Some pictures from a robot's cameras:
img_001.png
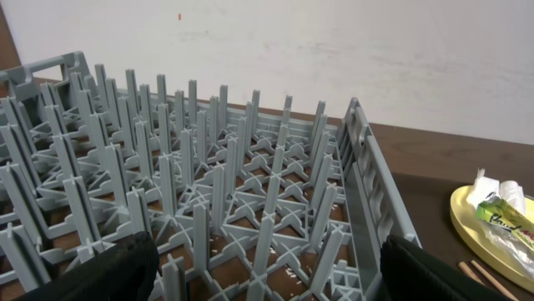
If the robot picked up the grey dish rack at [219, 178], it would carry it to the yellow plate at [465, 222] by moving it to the right in the frame.
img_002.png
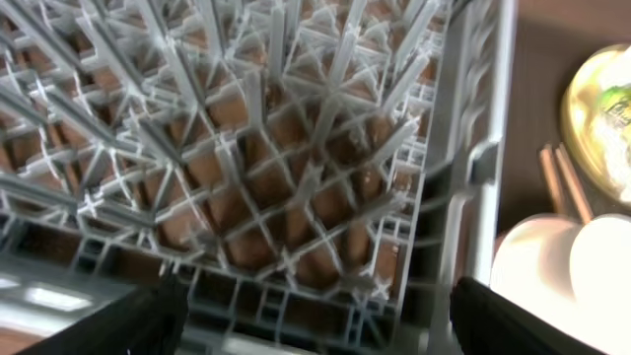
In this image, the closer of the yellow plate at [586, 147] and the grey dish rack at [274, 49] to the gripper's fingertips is the grey dish rack.
